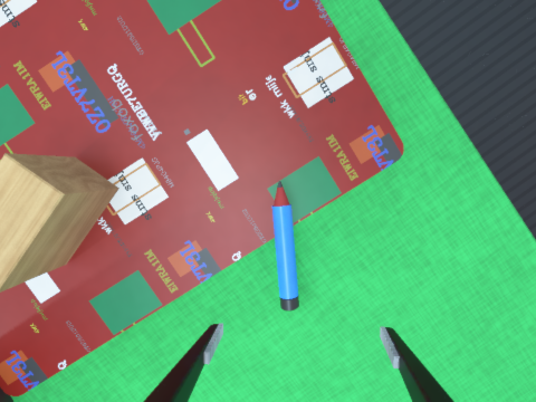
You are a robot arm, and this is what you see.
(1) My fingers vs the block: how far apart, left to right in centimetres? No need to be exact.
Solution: 16 left
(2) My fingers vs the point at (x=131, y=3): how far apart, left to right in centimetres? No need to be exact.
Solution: 12 left
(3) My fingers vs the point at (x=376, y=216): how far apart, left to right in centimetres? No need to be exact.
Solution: 6 right
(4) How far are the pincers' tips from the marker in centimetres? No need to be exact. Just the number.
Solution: 11
